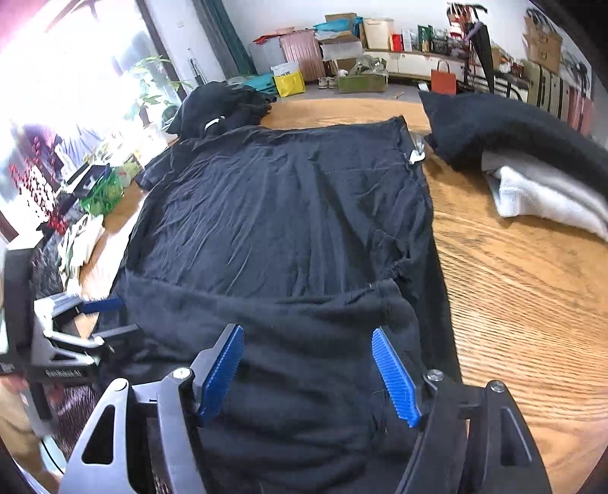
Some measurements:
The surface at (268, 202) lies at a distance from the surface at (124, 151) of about 552 mm.
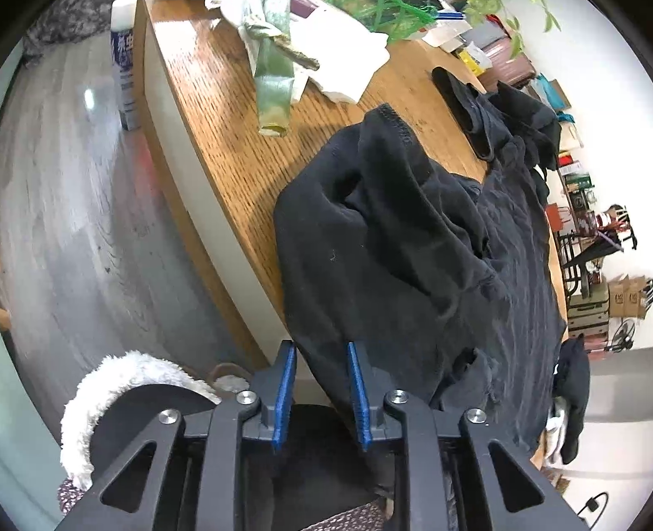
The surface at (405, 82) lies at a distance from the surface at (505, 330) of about 250 mm.
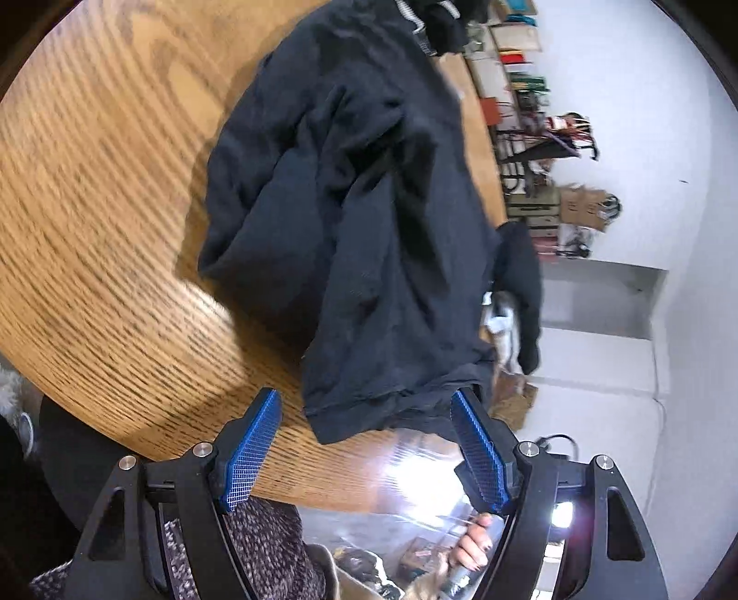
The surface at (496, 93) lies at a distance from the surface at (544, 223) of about 1346 mm.
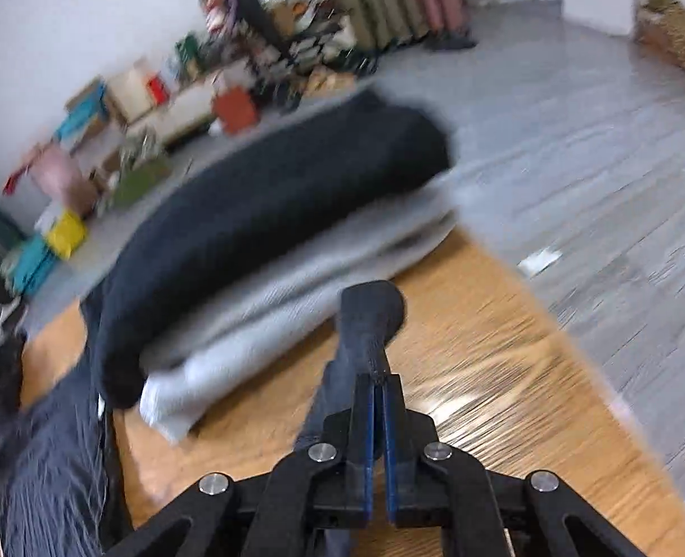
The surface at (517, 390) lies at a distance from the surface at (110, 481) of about 349 mm.
